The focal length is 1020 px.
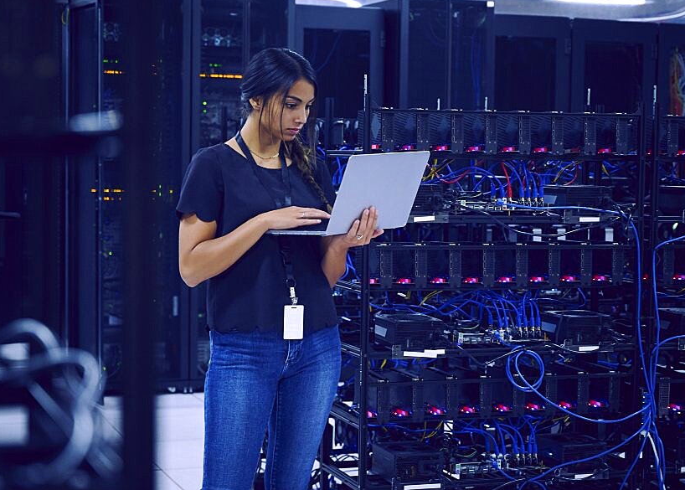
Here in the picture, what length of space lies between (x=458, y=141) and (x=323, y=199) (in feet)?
3.17

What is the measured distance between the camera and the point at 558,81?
7072mm

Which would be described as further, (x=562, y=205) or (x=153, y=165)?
(x=562, y=205)

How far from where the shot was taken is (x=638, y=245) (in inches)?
139

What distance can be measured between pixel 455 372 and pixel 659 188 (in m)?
1.03

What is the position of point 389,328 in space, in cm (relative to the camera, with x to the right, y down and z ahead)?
(15, 27, 332)

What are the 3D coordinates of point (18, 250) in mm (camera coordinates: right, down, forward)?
(-2079, 32, 6540)

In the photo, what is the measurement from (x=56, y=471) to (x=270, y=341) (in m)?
1.51

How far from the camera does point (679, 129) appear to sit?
369 cm

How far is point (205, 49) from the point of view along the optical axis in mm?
6180

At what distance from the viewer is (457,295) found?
375 cm

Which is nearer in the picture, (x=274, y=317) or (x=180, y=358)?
(x=274, y=317)

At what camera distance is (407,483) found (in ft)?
10.8

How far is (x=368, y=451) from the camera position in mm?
3536

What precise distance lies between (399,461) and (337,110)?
3.74 meters

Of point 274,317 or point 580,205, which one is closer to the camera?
point 274,317

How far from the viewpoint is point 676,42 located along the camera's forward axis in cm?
729

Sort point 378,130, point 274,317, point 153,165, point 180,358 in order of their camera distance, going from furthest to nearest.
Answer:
point 180,358 > point 378,130 > point 274,317 > point 153,165

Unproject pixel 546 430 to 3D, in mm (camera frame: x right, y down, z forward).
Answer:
(844, 766, 4196)

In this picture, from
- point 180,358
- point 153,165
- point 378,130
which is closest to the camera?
point 153,165

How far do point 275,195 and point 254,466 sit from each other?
0.66m

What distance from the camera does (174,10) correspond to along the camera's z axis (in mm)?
6085

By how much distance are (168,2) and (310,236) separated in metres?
3.95
